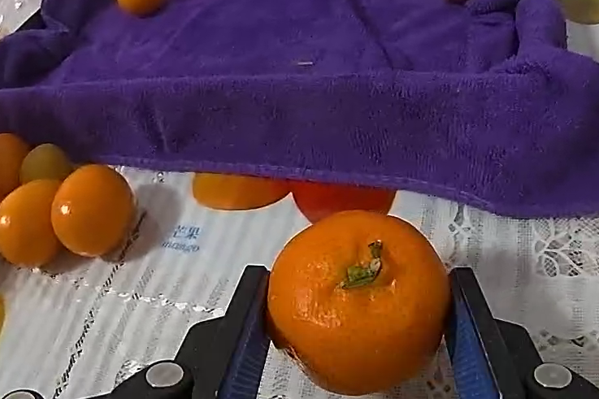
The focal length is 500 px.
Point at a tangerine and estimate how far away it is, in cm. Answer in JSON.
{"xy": [359, 303], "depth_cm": 9.7}
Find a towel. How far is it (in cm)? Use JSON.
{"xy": [317, 80], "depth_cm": 16.0}
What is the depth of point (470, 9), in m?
0.222
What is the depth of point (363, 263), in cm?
10.2
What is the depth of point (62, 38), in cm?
29.1
